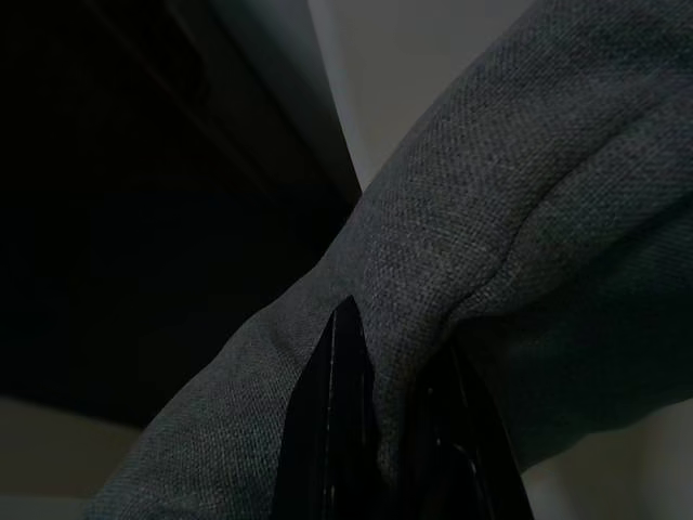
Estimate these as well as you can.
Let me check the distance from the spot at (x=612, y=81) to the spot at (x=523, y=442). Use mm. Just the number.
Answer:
87
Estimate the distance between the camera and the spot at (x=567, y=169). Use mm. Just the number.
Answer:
71
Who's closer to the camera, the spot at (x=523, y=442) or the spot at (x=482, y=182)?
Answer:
spot at (x=482, y=182)
